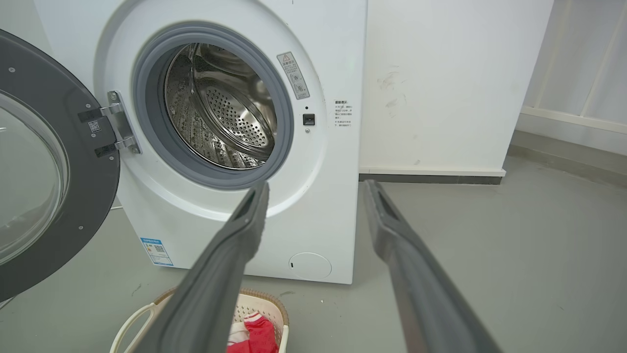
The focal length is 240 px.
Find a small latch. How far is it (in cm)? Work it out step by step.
Position in the image: (114, 112)
Opposite edges: (100, 107), (134, 153)
Size in pixels = √((134 − 100)² + (153 − 107)²) = 57 px
True size ≈ 11.6 cm
Distance from the camera = focal length × true size / size in pixels = 240 × 11.6 / 57 = 48.8 cm
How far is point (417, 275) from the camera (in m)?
0.068
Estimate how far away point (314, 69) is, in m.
0.406
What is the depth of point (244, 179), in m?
0.552
